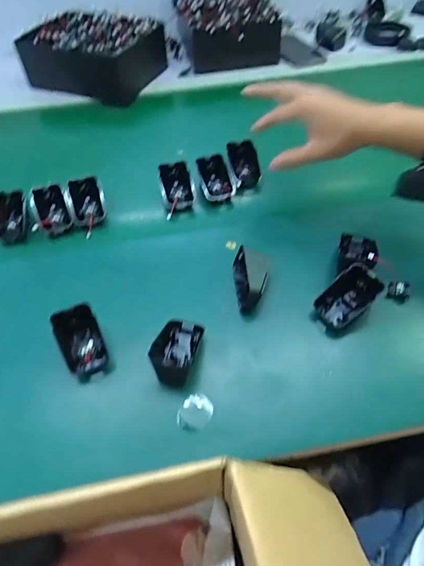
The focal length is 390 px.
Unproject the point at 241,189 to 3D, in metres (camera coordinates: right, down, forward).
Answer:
(0.042, -0.135, 0.566)

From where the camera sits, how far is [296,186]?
1.688 feet

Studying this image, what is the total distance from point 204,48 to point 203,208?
494mm

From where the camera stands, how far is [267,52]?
848 mm

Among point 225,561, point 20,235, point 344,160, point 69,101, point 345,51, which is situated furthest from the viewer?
point 345,51

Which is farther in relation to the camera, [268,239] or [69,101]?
[69,101]

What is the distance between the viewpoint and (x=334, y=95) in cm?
44.7

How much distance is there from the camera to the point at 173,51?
90.1cm

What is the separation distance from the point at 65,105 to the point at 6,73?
0.201 m

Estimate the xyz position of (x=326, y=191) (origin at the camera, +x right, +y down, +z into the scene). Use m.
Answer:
(0.146, -0.116, 0.500)

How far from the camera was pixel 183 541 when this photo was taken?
0.339 m

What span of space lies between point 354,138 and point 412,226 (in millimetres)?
128

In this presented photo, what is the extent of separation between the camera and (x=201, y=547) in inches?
13.18

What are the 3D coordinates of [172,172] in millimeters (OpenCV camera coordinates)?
(-56, -158, 558)

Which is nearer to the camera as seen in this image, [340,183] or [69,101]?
[340,183]

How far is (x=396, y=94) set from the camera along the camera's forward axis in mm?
932

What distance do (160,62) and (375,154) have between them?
1.925 feet

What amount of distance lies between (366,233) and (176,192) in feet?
0.869

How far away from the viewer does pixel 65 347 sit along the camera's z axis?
394 millimetres

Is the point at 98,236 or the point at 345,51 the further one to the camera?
the point at 345,51

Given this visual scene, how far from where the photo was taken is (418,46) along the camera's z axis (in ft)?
2.880

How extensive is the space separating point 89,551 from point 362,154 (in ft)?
1.638

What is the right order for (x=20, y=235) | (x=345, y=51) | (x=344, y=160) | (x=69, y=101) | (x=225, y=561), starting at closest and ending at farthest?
(x=225, y=561) → (x=344, y=160) → (x=20, y=235) → (x=69, y=101) → (x=345, y=51)
